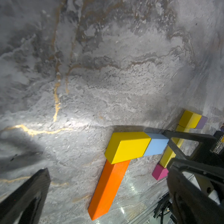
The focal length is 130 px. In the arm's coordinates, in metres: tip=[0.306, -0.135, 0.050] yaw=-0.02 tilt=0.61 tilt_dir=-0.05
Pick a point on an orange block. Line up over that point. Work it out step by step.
Orange block: at (110, 186)
Spot straight below the gripper: (85, 144)
Error right in the image ≈ 0.023 m
Error up in the image ≈ -0.072 m
Image right, in the arm's axes = (cos(yaw), sin(yaw)) = (cos(-0.02), sin(-0.02)) = (1.000, -0.020)
Image up, in the arm's axes = (-sin(yaw), cos(yaw)) = (0.020, 1.000)
Move = error right × image right + error up × image up = 0.023 × (1.000, -0.020) + (-0.072) × (0.020, 1.000) = (0.022, -0.072) m
Target = tip + move = (0.306, -0.135) + (0.022, -0.072) = (0.328, -0.207) m
Length of the move = √(0.022² + (-0.072)²) = 0.075 m
Lined up to begin with (within 0.02 m)? 0.075 ≥ 0.02, so no
